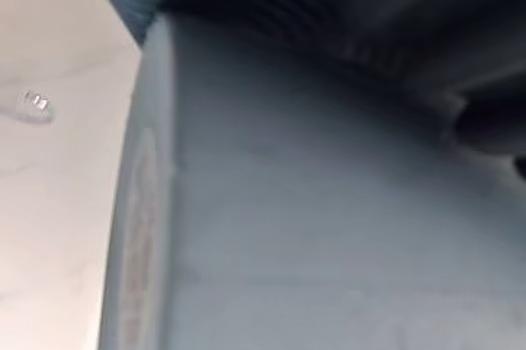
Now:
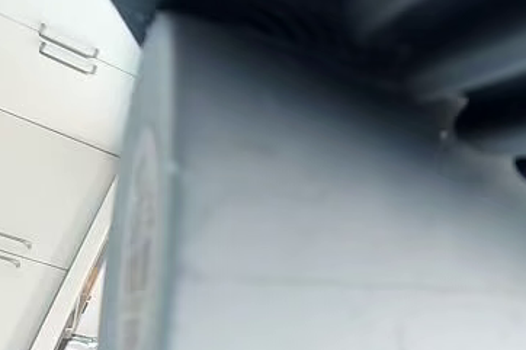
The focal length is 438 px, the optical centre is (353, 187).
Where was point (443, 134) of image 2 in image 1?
moved
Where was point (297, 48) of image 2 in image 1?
moved
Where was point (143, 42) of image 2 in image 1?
on the gripper
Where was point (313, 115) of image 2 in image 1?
moved
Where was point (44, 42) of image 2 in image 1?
out of view
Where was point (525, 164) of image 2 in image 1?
on the gripper
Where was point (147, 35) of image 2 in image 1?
on the gripper
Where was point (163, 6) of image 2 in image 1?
on the gripper
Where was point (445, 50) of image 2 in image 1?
on the gripper
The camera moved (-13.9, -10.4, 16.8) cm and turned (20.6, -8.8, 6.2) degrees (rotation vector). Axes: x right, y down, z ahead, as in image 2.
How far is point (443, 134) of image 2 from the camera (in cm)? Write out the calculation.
In image 1: it moved, so can't triangulate
Depth ≈ 7.2 cm
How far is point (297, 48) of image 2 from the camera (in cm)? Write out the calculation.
In image 1: it moved, so can't triangulate
Depth ≈ 6.6 cm
